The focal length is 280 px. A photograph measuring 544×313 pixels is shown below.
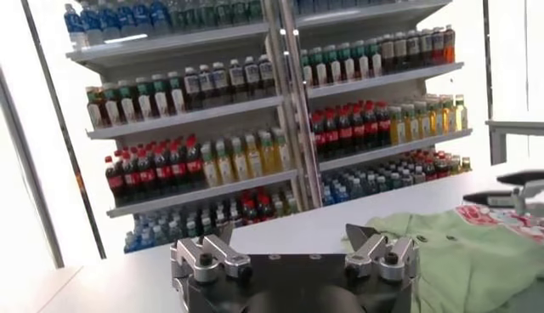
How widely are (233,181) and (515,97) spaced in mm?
2332

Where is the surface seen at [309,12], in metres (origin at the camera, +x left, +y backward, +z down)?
(-0.184, -1.358, -0.722)

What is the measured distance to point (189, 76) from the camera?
4.139ft

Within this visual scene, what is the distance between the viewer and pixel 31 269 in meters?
1.85

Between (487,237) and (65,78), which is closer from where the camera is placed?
(487,237)

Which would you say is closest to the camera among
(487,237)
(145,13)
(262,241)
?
(487,237)

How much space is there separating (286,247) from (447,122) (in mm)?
1362

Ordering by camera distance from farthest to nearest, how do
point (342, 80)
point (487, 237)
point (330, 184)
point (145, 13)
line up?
point (330, 184)
point (342, 80)
point (145, 13)
point (487, 237)

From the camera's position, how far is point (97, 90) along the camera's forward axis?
1.21 meters

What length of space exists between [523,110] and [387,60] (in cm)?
162.8

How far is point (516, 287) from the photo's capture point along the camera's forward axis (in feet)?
0.98

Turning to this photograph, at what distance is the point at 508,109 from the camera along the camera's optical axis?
2177mm

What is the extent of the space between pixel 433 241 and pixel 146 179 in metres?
1.18

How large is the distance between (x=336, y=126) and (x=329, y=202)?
14.92 inches

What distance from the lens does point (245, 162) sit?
1.33 meters

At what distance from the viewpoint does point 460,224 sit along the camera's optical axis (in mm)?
423

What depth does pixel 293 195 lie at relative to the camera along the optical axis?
1494 mm

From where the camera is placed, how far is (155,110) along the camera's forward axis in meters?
1.27

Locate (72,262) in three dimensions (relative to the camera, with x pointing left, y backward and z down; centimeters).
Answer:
(135.8, -188.9, 68.9)

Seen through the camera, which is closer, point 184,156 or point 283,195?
point 184,156

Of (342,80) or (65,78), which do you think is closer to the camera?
(342,80)

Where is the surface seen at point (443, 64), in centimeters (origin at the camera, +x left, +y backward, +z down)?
(-89.9, -145.9, -50.7)

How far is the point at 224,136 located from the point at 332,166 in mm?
629
